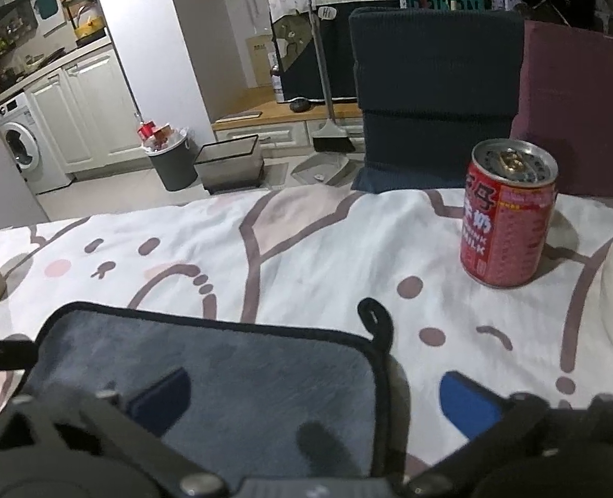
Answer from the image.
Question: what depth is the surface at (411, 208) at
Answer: 328 mm.

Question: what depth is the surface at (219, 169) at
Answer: 1822 mm.

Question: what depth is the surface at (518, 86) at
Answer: 722 mm.

